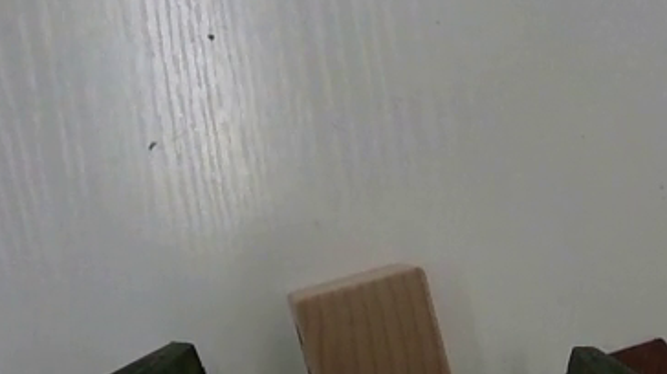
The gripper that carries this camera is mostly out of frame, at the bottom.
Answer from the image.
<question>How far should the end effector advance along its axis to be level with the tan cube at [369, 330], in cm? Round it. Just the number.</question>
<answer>1</answer>
